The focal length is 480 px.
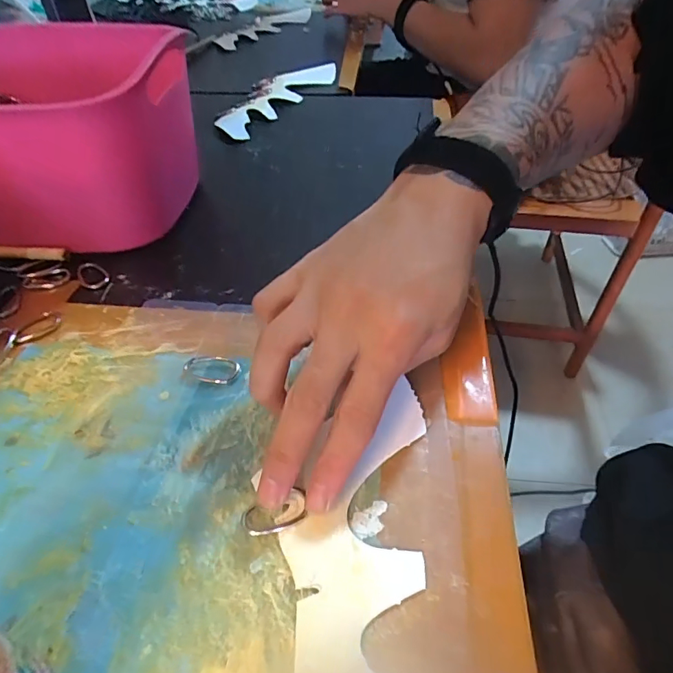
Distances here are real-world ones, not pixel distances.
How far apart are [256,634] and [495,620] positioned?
0.100m

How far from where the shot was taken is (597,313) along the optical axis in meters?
1.050

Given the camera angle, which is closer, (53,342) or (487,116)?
(487,116)

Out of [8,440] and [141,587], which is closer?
[141,587]

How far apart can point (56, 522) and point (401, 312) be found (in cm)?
19.6

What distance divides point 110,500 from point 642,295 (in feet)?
5.116

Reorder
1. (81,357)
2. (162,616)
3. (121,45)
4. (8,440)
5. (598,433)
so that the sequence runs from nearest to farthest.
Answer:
(162,616)
(8,440)
(81,357)
(121,45)
(598,433)

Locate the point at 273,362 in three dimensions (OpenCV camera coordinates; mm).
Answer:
(-30, 12, 225)

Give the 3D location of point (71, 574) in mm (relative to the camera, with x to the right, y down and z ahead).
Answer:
(-120, 108, 216)

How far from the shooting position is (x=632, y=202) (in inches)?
37.59

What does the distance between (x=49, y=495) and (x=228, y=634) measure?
11.9 centimetres

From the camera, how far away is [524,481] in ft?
3.427

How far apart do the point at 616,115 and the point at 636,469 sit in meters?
0.283

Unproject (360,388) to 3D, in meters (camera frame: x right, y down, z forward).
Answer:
(0.011, 0.024, 0.217)

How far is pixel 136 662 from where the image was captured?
0.628 feet

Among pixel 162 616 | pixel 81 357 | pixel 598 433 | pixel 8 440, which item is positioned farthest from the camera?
pixel 598 433

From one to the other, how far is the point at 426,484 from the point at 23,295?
32.1 centimetres

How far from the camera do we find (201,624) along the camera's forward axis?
0.655 feet

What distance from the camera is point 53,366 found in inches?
11.92

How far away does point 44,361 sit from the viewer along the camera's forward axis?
1.010 feet

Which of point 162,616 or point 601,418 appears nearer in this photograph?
point 162,616

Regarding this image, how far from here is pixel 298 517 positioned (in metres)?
0.227

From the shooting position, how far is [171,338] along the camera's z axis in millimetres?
316
